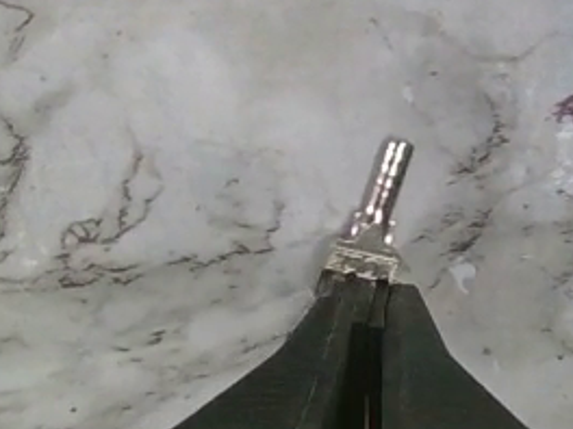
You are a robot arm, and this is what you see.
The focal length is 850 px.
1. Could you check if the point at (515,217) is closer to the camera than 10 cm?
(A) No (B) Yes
A
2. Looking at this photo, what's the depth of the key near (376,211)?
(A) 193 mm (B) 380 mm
A
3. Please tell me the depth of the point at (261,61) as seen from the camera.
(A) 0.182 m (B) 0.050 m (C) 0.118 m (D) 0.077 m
A
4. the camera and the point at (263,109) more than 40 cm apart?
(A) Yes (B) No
B
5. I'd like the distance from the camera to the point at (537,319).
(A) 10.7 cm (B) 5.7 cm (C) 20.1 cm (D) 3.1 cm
C
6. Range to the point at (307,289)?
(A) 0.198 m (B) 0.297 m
A
